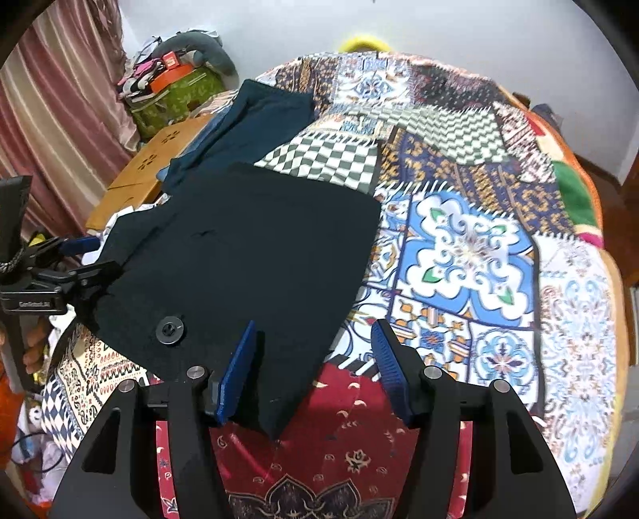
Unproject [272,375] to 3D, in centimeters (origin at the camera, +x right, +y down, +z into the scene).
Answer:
(-2.1, 5.9, 12.3)

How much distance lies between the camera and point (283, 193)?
220mm

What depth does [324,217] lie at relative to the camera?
20.0 centimetres

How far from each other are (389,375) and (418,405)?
0.023 meters

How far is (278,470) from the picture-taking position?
0.092 metres

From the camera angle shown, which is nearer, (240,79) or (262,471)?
(262,471)

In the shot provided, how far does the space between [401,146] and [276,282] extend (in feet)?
0.779

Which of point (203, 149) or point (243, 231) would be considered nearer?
point (243, 231)

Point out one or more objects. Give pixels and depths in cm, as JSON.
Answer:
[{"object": "pants", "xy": [248, 255], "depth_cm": 17.6}]

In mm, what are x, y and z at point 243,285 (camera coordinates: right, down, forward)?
(-46, 13, 160)

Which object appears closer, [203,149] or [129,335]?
[129,335]

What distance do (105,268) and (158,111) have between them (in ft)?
5.347

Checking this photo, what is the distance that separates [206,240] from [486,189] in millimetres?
316

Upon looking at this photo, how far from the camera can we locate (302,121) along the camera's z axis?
0.441 metres

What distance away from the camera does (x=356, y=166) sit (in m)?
0.277

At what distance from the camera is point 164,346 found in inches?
5.06

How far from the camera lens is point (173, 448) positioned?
4.1 cm

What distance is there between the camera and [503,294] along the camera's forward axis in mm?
164
